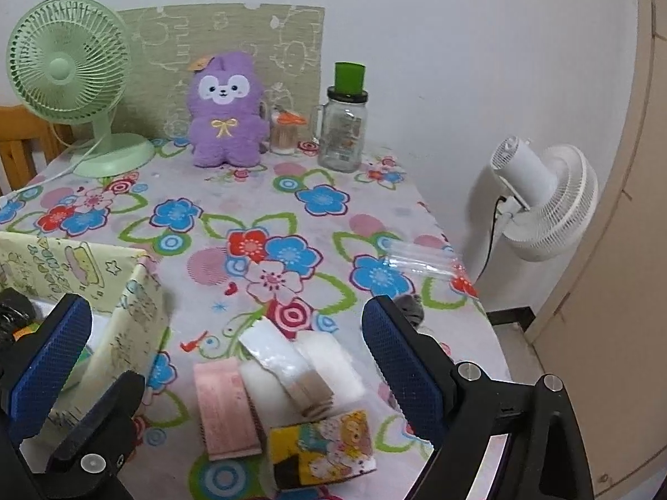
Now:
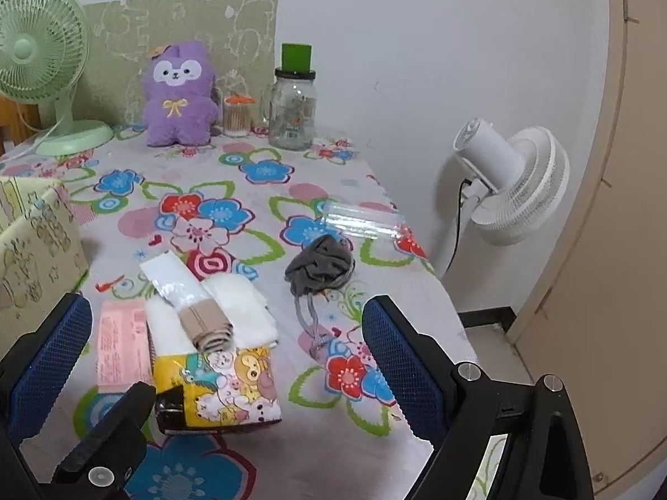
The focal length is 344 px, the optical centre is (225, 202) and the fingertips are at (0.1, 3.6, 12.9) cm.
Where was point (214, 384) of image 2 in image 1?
[324, 449]
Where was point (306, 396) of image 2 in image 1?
[388, 442]
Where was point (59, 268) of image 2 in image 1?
[151, 339]
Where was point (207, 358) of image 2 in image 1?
[318, 428]
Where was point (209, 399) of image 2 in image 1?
[320, 461]
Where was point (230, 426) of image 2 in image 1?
[336, 480]
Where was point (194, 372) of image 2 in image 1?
[307, 441]
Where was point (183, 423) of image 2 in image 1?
[298, 483]
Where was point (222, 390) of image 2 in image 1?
[331, 453]
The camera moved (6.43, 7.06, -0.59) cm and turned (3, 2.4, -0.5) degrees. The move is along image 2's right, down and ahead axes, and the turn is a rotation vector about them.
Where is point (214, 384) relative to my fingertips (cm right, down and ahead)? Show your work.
Match in image 1: (324, 449)
Lens distortion: too large to triangulate
Depth ~ 18.0 cm
Right of the camera ~ -0.6 cm
Down from the camera ~ 10.6 cm
From the fingertips = (right, down, depth) - fingertips = (-0.6, 10.6, 18.0) - (0.1, 3.6, 12.9) = (-0.7, 7.0, 5.1) cm
Between the fingers? no
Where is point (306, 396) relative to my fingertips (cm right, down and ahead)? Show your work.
Match in image 1: (388, 442)
Lens distortion: too large to triangulate
Depth ~ 19.9 cm
Right of the camera ~ 5.4 cm
Down from the camera ~ 13.0 cm
From the fingertips = (right, down, depth) - fingertips = (5.4, 13.0, 19.9) - (0.1, 3.6, 12.9) = (5.3, 9.4, 7.0) cm
Between the fingers? no
